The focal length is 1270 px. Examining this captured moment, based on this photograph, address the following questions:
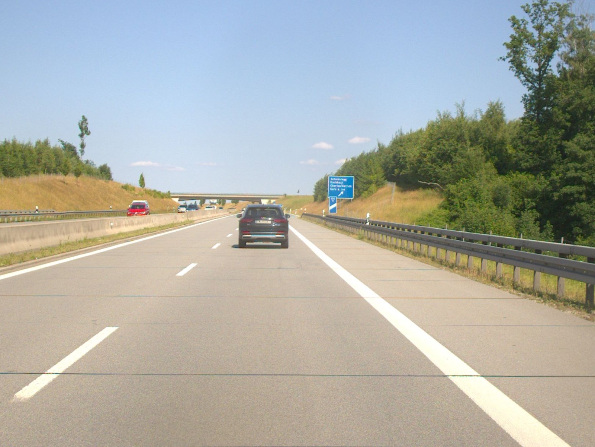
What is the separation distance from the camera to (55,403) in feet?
31.9

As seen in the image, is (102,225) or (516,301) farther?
(102,225)

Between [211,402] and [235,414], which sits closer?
[235,414]

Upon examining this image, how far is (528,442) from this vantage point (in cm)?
837

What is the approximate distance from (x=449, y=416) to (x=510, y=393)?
1.22 meters

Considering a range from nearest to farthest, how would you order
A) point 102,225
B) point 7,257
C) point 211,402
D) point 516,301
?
1. point 211,402
2. point 516,301
3. point 7,257
4. point 102,225

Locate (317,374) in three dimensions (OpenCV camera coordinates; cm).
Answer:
(18, 135, 1152)

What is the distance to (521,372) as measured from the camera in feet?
39.0

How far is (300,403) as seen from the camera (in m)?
9.93

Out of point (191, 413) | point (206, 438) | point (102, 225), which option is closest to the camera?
point (206, 438)

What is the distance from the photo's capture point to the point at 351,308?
751 inches

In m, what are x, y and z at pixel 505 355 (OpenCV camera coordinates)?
(2.16, 1.36, 13.24)

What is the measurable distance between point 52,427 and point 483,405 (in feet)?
11.0

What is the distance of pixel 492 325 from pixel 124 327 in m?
4.75

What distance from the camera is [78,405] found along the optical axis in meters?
9.72

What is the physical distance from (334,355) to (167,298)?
26.3 ft

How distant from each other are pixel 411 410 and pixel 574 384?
78.2 inches

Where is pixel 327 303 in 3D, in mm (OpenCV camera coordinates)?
(468, 1245, 19942)

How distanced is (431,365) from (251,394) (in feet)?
8.64

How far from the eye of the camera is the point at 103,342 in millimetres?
14057

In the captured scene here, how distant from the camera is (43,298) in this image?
66.3 feet

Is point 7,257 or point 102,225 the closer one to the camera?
point 7,257

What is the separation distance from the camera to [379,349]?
13.6m
